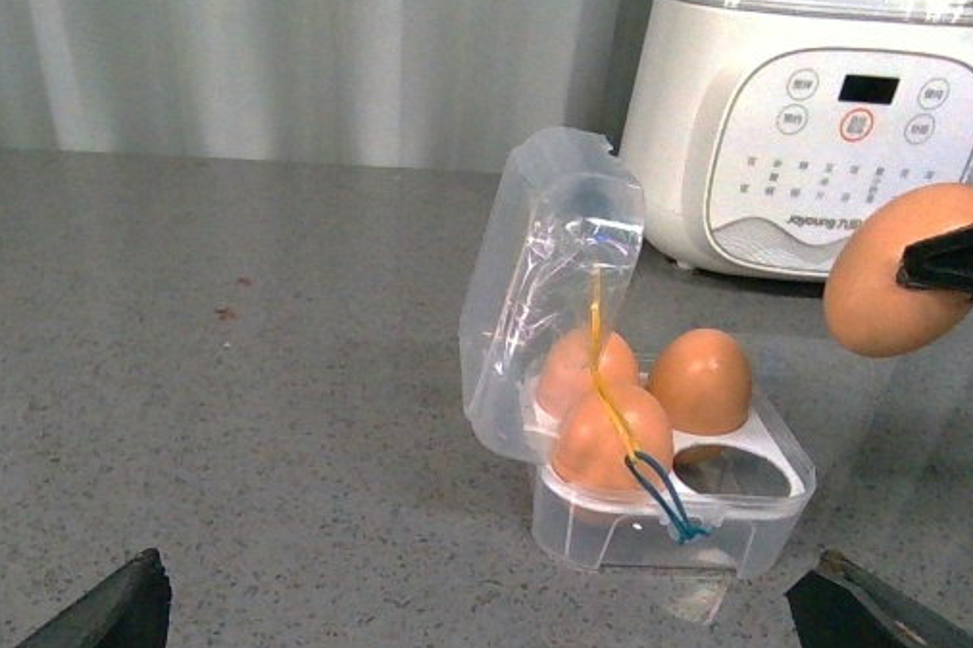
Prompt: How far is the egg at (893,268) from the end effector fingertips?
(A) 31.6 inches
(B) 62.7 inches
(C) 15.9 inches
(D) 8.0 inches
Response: D

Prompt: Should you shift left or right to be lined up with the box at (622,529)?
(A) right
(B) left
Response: A

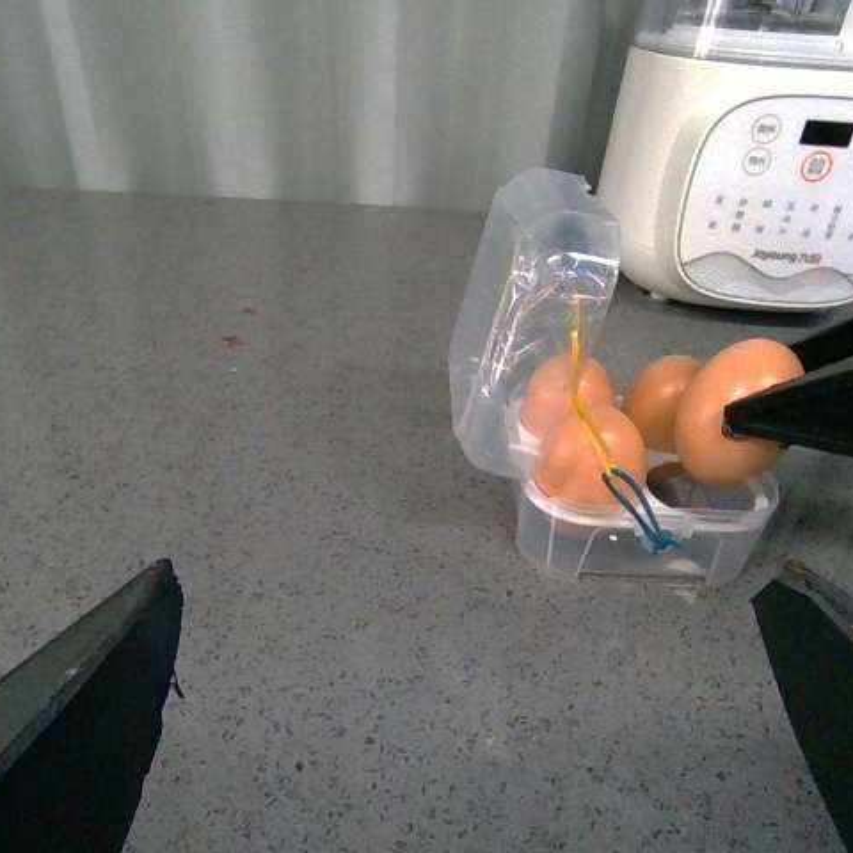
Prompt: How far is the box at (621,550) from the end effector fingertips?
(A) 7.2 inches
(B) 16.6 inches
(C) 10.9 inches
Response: A

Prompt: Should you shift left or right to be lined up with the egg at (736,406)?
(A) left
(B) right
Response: B

